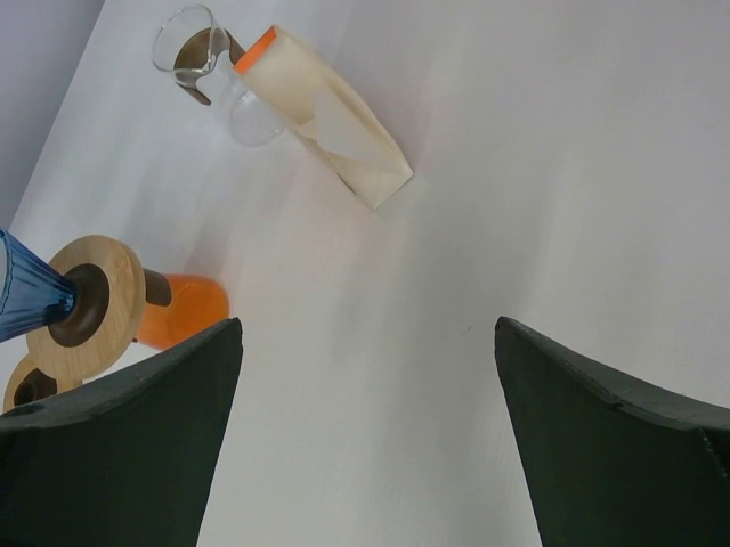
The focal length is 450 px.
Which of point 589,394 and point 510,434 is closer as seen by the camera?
point 589,394

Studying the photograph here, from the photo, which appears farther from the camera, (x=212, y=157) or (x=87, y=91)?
(x=87, y=91)

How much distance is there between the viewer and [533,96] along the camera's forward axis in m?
0.412

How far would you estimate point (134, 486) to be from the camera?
8.2cm

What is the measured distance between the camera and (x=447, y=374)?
381 millimetres

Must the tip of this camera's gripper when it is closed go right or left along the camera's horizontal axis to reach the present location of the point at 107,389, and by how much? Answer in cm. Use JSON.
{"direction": "left", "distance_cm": 5.0}

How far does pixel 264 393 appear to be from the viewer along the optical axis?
438 mm

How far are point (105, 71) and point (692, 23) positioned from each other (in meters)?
0.732

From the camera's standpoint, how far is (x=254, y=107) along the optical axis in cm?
53.2

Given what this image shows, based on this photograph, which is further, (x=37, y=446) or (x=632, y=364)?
(x=632, y=364)

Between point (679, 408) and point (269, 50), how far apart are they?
1.249 ft

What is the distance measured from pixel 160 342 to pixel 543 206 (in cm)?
37.5

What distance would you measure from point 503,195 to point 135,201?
1.490 feet

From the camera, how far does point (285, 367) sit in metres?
0.437

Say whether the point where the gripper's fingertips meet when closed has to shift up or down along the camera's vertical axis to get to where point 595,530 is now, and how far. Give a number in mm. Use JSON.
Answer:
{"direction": "down", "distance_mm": 31}

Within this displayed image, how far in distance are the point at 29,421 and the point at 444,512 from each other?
354mm

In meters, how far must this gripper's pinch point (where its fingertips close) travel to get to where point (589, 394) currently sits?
0.078

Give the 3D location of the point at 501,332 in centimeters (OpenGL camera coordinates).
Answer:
(4.2, -1.8, -14.4)

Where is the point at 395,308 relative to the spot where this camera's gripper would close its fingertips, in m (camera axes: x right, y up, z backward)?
(0.024, -0.012, -0.262)

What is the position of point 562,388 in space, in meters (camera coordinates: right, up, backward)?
(0.042, -0.024, -0.096)

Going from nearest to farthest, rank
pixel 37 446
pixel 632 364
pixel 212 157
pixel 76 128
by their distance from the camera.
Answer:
pixel 37 446
pixel 632 364
pixel 212 157
pixel 76 128

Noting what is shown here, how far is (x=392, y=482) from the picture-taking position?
0.376 meters

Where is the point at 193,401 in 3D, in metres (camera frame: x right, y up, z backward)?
(-0.043, -0.031, -0.109)

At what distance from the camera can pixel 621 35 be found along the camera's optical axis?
1.301ft

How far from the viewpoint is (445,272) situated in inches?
15.84

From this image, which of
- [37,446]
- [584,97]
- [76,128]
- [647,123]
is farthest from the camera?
[76,128]

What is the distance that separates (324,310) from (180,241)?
0.699ft
